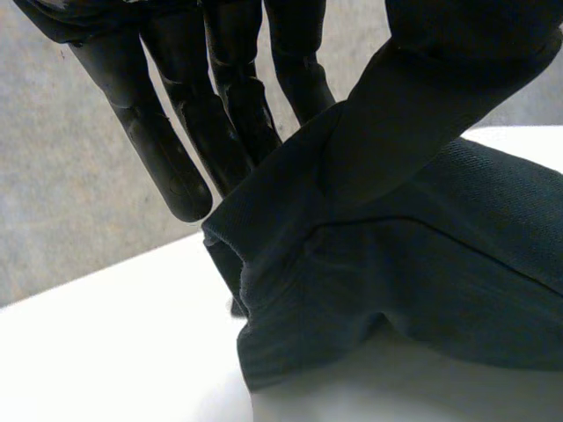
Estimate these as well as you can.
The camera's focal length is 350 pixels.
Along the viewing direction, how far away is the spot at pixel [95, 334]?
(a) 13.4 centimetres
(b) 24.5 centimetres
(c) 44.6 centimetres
(c) 44.6 centimetres
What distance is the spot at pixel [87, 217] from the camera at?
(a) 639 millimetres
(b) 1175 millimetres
(a) 639 millimetres
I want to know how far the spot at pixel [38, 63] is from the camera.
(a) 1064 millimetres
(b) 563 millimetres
(b) 563 millimetres
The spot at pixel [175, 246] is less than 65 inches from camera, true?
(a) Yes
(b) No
(a) Yes
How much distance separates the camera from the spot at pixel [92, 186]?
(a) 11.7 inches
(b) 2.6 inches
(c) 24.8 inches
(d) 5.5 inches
(c) 24.8 inches
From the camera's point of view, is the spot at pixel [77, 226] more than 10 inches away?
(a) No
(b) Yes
(b) Yes
